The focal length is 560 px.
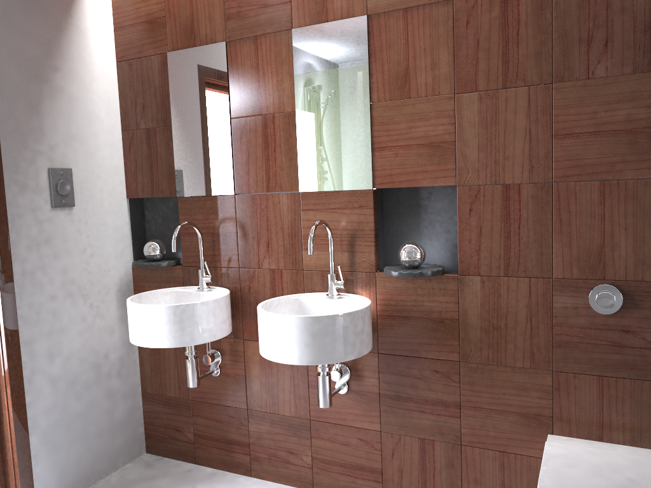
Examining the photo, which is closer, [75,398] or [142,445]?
[75,398]

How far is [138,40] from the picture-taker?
2556 mm

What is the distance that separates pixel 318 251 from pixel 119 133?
115 cm

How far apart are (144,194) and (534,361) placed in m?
1.83

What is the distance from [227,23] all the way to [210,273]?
1067 millimetres

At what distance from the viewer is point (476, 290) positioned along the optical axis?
200 cm

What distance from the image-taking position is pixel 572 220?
183 cm

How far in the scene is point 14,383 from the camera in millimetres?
2189

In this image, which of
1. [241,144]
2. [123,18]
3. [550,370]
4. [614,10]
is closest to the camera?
[614,10]

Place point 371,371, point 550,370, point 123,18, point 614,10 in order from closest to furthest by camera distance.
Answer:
point 614,10
point 550,370
point 371,371
point 123,18

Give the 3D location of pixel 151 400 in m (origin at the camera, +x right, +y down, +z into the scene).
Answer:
(-0.85, 0.77, 2.76)

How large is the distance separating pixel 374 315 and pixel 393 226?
0.36 m

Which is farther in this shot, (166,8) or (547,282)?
(166,8)

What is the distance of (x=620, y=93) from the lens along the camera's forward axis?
5.68ft

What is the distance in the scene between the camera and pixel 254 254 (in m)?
2.40

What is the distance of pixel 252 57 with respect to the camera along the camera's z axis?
230cm

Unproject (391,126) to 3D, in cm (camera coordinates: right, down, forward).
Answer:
(24, -43, 207)

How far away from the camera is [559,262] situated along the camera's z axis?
6.11 ft

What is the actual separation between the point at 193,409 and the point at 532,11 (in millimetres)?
2162

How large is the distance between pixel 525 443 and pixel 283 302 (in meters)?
1.01

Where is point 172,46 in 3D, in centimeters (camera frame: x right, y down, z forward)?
(-67, -87, 247)

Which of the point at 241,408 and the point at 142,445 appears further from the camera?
the point at 142,445

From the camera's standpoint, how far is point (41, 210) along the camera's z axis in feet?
7.50
